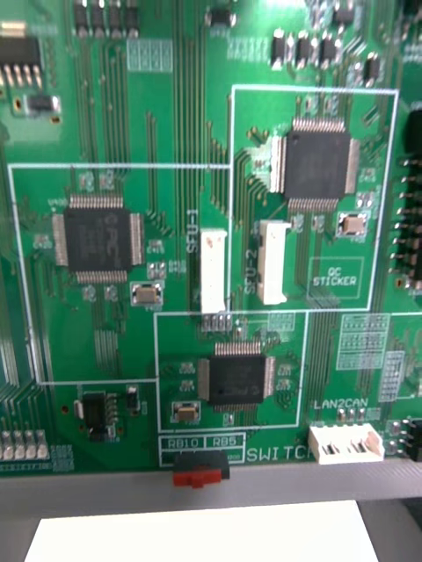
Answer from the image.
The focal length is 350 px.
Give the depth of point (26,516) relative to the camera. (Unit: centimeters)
6.7
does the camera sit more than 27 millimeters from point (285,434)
Yes.
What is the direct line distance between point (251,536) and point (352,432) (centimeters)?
25.7
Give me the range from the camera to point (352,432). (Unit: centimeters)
6.6
